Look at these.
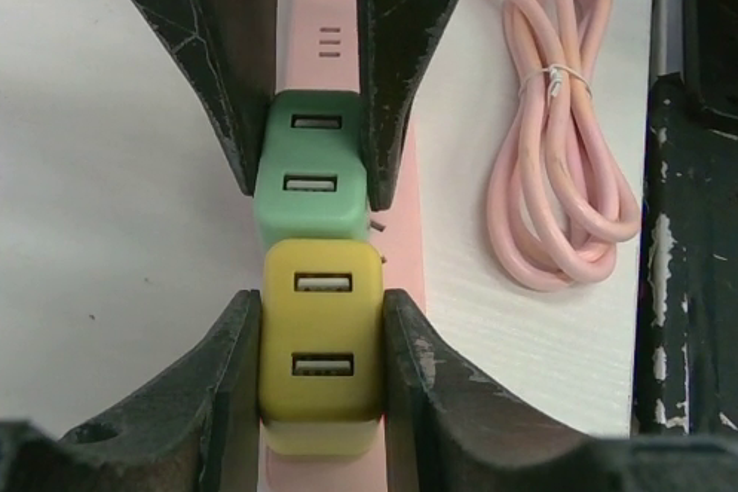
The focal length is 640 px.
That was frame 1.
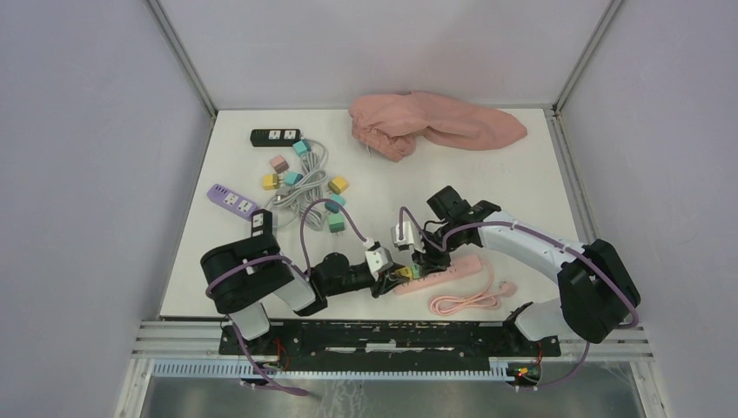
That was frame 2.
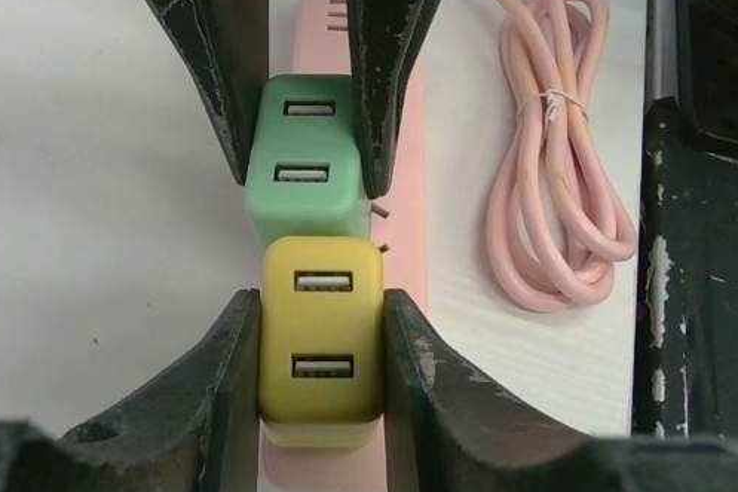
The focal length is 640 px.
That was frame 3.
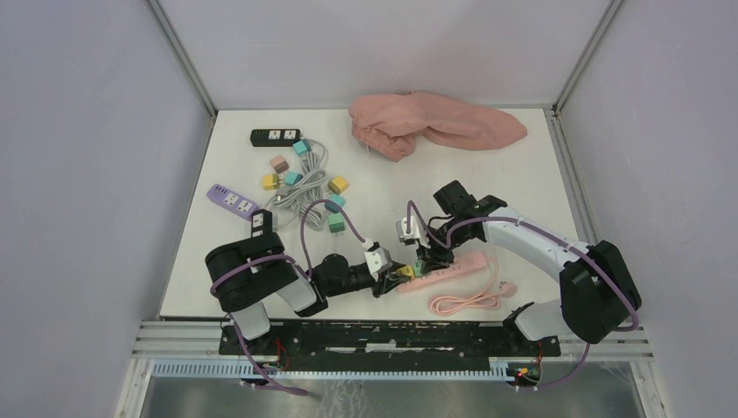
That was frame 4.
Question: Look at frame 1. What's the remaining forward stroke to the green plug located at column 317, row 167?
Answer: 2.4 centimetres

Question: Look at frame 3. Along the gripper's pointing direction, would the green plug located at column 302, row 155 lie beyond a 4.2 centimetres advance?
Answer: No

